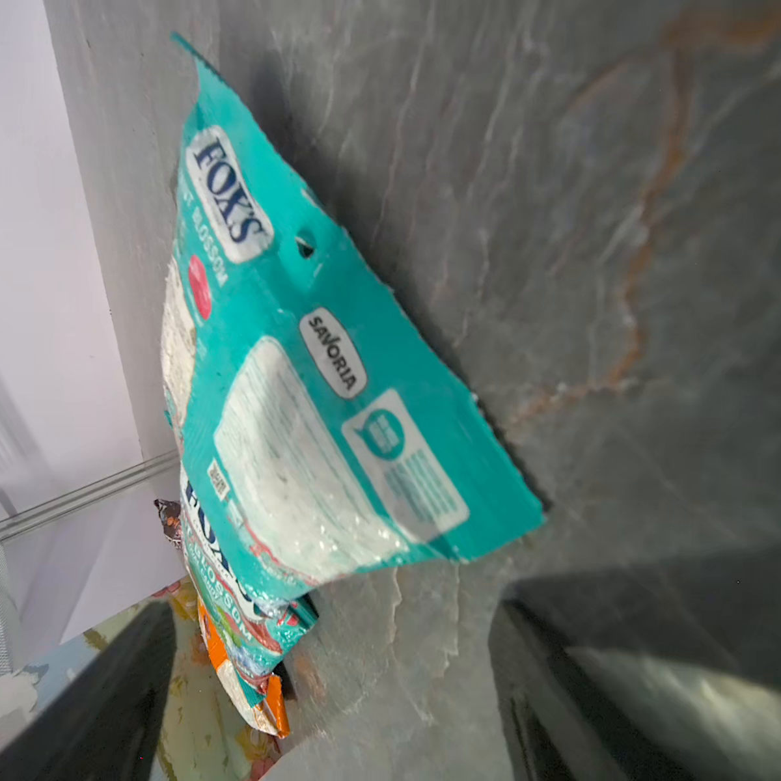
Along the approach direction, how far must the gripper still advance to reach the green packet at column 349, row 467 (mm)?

19 millimetres.

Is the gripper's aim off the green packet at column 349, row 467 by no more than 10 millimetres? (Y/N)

N.

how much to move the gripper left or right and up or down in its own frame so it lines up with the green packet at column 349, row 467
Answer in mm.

Right by 4 millimetres and up by 26 millimetres.

